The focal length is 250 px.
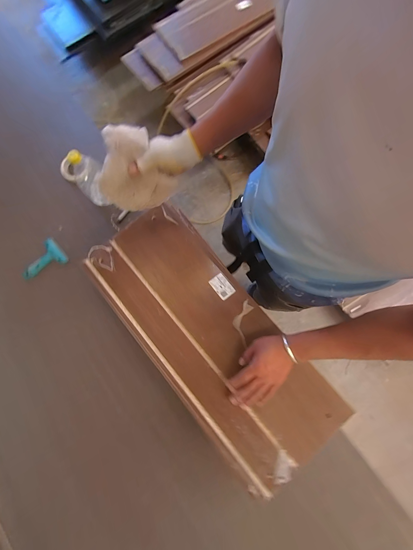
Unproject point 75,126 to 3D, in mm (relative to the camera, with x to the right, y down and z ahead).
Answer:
(-902, -1023, 1698)

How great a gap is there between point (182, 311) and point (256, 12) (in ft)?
5.08

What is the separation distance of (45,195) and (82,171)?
63.6 cm

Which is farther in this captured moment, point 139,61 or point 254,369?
point 139,61

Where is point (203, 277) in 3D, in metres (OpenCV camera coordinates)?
(-0.008, 0.007, 0.658)

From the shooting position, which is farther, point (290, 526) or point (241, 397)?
point (290, 526)

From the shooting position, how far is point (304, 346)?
48.9 cm

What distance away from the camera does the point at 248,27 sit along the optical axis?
1.22 m

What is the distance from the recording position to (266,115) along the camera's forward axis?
1.517ft

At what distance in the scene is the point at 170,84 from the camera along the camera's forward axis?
122.5 centimetres

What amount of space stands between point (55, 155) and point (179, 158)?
62.31 inches

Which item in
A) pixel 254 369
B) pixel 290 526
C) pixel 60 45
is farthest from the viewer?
pixel 60 45

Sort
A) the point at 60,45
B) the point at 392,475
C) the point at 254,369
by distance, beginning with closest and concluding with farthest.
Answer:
the point at 254,369, the point at 392,475, the point at 60,45

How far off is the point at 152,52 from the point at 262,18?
0.57 meters

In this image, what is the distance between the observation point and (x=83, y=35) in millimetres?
1441

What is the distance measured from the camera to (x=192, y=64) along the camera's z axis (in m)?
1.21

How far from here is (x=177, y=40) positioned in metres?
1.20

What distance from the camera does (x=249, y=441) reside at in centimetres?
53.8

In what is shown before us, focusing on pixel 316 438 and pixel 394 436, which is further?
pixel 394 436

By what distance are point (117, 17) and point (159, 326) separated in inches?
70.01

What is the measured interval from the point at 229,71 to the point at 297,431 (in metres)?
1.45

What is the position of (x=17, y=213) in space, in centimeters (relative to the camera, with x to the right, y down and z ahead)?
(-86.0, -27.9, 112.0)

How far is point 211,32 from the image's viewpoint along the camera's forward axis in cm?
120.3
